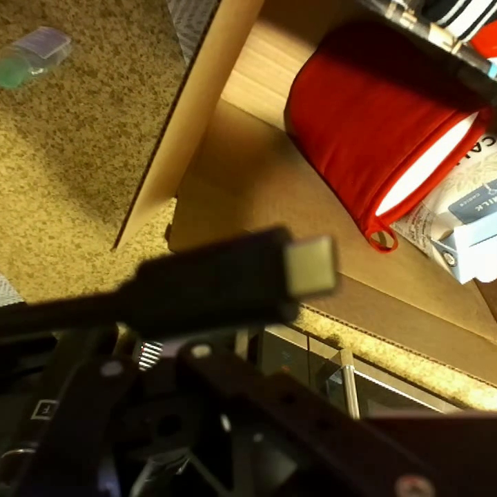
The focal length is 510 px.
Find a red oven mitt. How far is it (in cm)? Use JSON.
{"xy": [386, 121], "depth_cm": 43.4}
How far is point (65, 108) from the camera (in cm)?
55.5
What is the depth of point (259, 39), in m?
0.503
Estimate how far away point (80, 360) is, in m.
0.666
